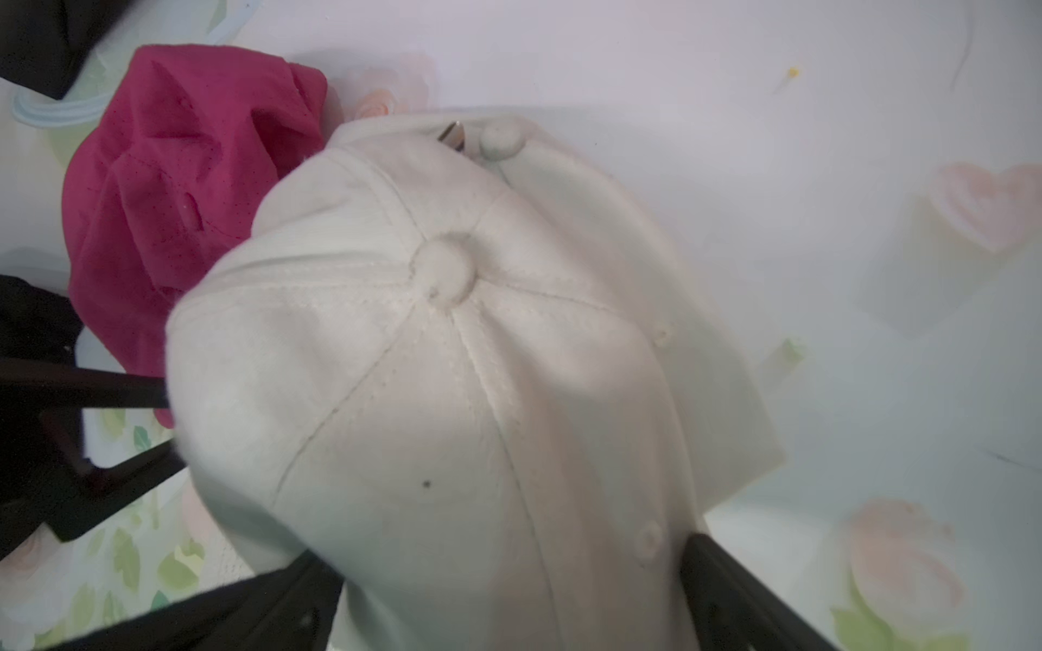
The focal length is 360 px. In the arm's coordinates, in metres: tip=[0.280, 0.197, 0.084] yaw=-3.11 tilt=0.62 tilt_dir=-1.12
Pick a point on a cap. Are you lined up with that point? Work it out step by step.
Cap: pixel (461, 383)
Spot straight below the gripper: (513, 548)
Gap right in the picture ≈ -0.005 m
Gap up in the picture ≈ 0.040 m
Picture right, in the arm's axes = (cos(yaw), sin(yaw)) = (cos(-3.11), sin(-3.11)) = (-1.000, -0.032)
Picture up, in the arm's axes = (-sin(yaw), cos(yaw)) = (0.032, -1.000)
Move = gap right × picture right + gap up × picture up = -0.005 × (-1.000, -0.032) + 0.040 × (0.032, -1.000) = (0.006, -0.040) m
New position = tip + move = (0.280, 0.197) + (0.006, -0.040) = (0.286, 0.157) m
Distance to move = √(0.006² + (-0.040)²) = 0.040 m
Lined up (within 0.02 m)? 0.040 ≥ 0.02, so no
